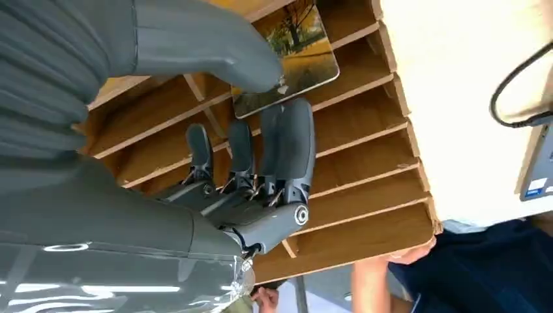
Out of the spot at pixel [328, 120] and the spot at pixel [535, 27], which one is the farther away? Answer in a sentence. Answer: Of the spot at pixel [328, 120] and the spot at pixel [535, 27], the camera is farther from the spot at pixel [535, 27].
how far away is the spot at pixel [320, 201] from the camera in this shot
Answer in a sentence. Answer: From the lens, the spot at pixel [320, 201] is about 24.0 centimeters away.
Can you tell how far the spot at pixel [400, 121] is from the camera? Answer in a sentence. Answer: Measured from the camera, the spot at pixel [400, 121] is 17.7 centimeters away.
